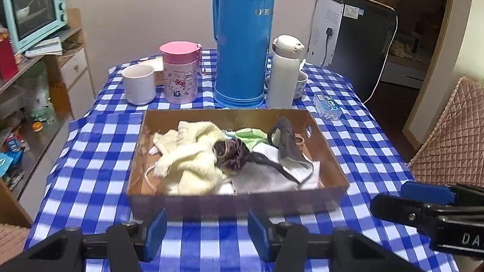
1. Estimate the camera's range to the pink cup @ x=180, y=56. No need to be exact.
56 cm
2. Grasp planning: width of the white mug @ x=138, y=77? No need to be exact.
8 cm
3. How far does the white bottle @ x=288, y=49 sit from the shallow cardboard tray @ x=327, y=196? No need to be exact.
32 cm
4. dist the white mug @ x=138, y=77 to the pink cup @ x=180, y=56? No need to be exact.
11 cm
